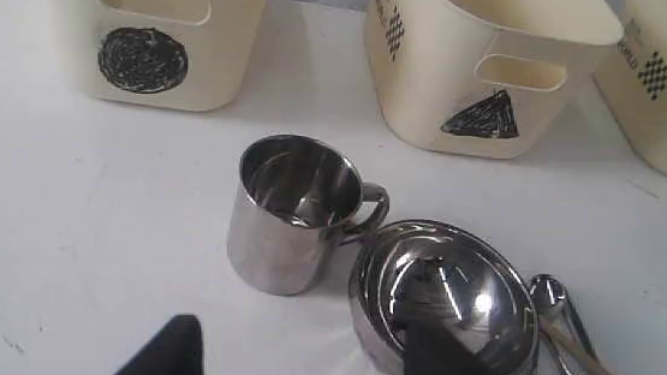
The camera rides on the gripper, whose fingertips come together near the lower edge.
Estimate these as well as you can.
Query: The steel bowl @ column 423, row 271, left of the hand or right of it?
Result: Right.
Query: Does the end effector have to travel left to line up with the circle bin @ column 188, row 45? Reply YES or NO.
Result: YES.
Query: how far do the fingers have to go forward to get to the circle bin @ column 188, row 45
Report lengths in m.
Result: About 0.368 meters.
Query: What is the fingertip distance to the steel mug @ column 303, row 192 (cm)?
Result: About 29.8 centimeters.
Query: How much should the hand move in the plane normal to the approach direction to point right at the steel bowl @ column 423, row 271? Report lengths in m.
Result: 0.084 meters right, 0.115 meters down.
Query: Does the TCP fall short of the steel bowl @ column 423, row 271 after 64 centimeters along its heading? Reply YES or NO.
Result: NO.
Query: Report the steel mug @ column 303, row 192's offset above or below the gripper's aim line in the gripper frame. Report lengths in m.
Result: 0.070 meters down.
